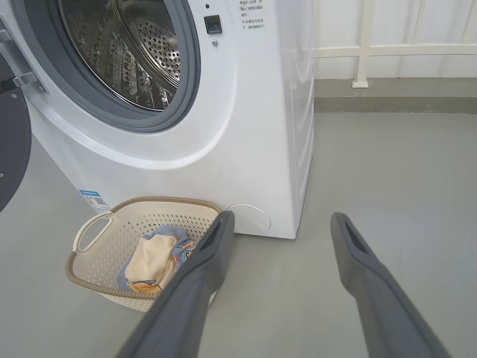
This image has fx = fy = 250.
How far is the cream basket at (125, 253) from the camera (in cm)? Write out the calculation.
True size ≈ 22.6 cm
Edges: (97, 292), (167, 197)
Apparent size = √((167 − 97)² + (292 − 197)²) = 118 px
Depth = focal length × true size / apparent size = 250 × 22.6 / 118 = 47.9 cm
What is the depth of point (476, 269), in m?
0.48
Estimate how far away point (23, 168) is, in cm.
44.0
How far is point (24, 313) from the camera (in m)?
0.51
